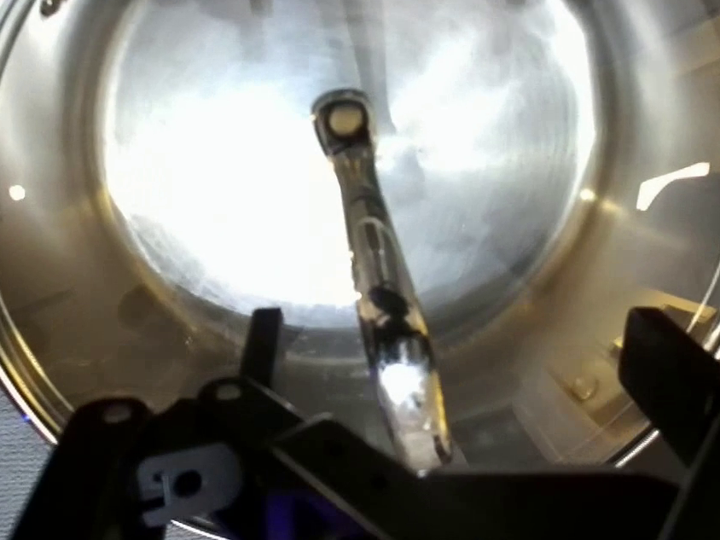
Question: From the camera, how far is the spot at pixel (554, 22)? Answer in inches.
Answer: It's 10.6 inches away.

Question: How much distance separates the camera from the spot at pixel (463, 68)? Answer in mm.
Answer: The camera is 275 millimetres from the spot at pixel (463, 68).

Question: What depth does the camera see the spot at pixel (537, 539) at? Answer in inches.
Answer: Depth: 3.3 inches.

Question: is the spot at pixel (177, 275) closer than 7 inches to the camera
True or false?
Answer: false

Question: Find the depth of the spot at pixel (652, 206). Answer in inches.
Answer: Maybe 10.8 inches.

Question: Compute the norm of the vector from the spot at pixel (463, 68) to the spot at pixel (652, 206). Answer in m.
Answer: Roughly 0.100 metres in a straight line.

